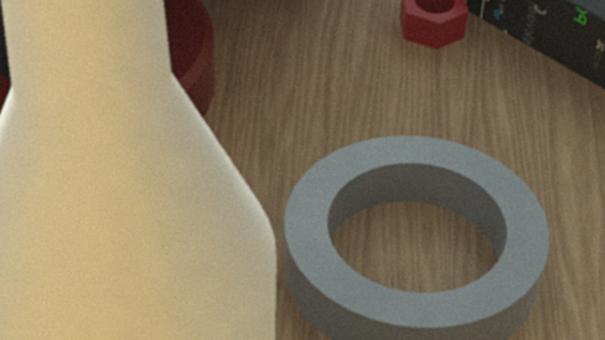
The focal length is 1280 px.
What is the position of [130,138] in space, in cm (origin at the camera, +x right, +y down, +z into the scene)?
(-3.4, -0.6, 25.8)

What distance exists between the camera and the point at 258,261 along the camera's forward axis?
29.2 centimetres

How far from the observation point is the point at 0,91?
575 millimetres

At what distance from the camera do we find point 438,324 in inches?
19.62

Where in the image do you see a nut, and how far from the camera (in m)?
[433,15], 0.656 m

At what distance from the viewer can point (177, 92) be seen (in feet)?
0.886

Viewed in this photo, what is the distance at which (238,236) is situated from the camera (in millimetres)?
285

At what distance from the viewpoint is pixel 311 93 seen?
63.5cm

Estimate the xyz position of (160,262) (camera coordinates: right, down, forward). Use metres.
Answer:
(-0.029, 0.019, 0.269)

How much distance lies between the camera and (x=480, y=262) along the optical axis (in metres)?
0.556

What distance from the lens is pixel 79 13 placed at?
23.6 centimetres
